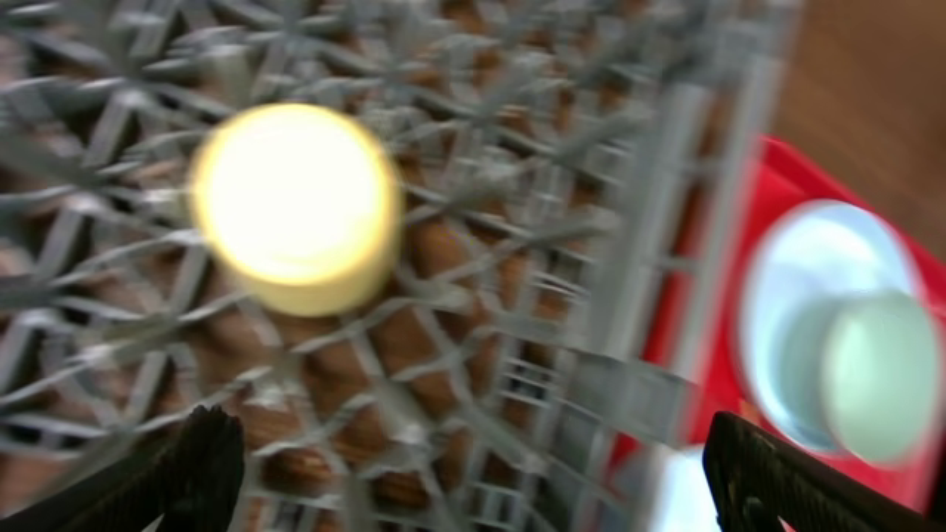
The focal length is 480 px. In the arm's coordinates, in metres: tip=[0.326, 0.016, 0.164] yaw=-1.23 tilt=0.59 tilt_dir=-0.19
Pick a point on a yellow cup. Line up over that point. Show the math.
Yellow cup: pixel (297, 209)
Where the gripper would land: (370, 341)
Offset right in the picture ≈ -0.035 m
Offset up in the picture ≈ 0.053 m
Picture right, in the arm's axes = (cos(yaw), sin(yaw)) = (cos(-1.23), sin(-1.23)) = (0.334, -0.942)
Picture up, in the arm's axes = (-sin(yaw), cos(yaw)) = (0.942, 0.334)
Move = offset right × picture right + offset up × picture up = -0.035 × (0.334, -0.942) + 0.053 × (0.942, 0.334) = (0.038, 0.051) m
New position = tip + move = (0.326, 0.016) + (0.038, 0.051) = (0.364, 0.067) m
Length of the move = √(0.038² + 0.051²) = 0.064 m
Lined up before moving (within 0.02 m)? 0.064 ≥ 0.02, so no
